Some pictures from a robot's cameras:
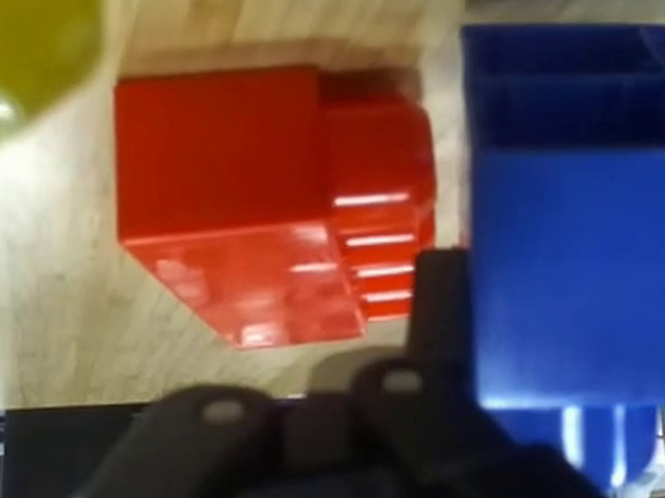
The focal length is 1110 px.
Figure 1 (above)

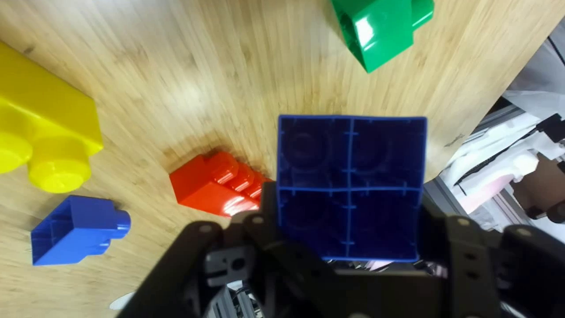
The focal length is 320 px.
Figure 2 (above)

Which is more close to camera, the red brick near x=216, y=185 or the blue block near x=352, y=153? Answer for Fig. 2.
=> The blue block.
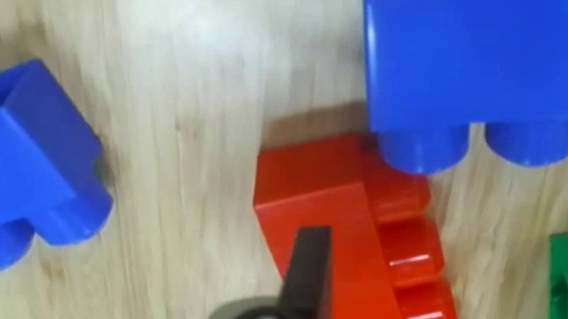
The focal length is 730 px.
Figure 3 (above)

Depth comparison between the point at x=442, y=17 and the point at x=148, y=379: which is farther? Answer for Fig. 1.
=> The point at x=148, y=379.
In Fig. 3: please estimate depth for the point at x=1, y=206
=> 0.255 metres.
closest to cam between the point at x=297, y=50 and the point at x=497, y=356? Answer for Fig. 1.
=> The point at x=497, y=356.
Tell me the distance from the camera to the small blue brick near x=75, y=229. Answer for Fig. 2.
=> 0.250 metres.
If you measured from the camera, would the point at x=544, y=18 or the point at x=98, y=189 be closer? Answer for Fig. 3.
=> The point at x=544, y=18.
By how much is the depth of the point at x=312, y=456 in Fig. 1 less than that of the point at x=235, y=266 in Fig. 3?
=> 0.188 metres.
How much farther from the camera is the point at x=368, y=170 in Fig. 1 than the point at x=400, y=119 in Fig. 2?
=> 0.072 metres.
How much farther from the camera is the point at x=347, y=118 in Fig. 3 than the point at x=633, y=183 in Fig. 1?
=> 0.129 metres.
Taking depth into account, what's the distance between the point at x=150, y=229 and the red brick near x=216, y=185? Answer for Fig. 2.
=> 0.141 metres.
